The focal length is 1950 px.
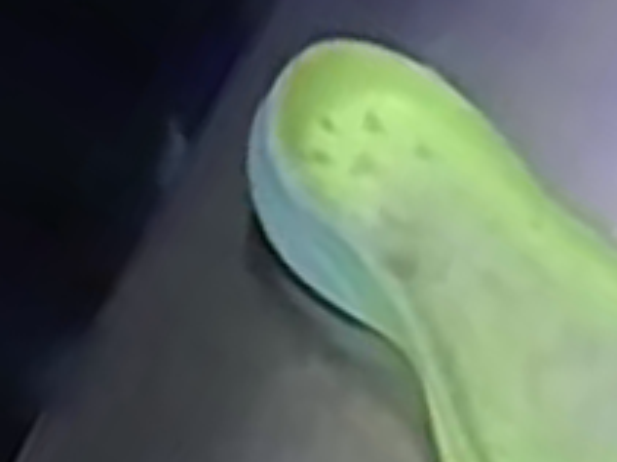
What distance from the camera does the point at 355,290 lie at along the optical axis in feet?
2.042

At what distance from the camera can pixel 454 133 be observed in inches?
25.50

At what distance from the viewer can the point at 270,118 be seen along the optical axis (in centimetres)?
65.0

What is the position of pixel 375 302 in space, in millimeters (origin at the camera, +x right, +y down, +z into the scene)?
(21, 22, 615)

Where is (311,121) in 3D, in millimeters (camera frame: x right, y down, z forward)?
(1, -37, 656)

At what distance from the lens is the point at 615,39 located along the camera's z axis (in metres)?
0.697

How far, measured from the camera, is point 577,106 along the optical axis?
67.3cm

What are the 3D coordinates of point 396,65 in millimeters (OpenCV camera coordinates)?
(29, -55, 650)

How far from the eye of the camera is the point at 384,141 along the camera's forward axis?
65.7 centimetres

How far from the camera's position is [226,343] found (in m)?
0.656

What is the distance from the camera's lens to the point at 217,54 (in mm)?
807

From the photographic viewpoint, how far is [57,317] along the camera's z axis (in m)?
0.721
